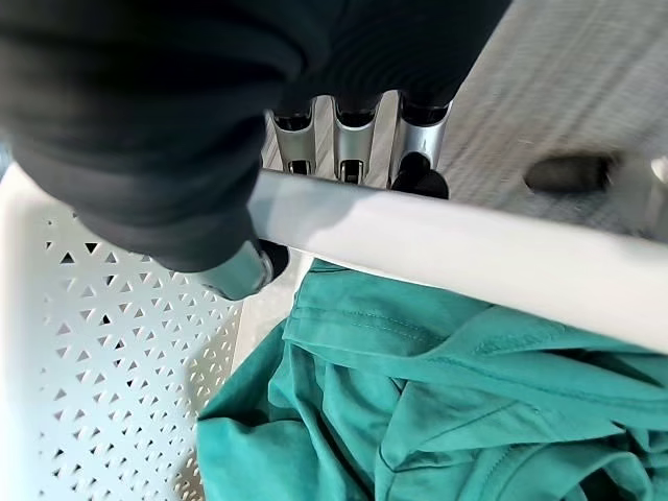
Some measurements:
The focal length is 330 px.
What distance separates pixel (195,392) from the camera?
24.0 cm
depth check: pixel (34,198) vs pixel (48,407), which is farther
Pixel (48,407)
Any idea how far pixel (300,436) is from pixel (414,143)?
14.9 cm
Report the depth value at pixel (237,409).
20.1 cm
Let me know the depth of pixel (191,248).
6.9 cm
How far into the scene is pixel (300,436), counting from the camera?
17.1 cm
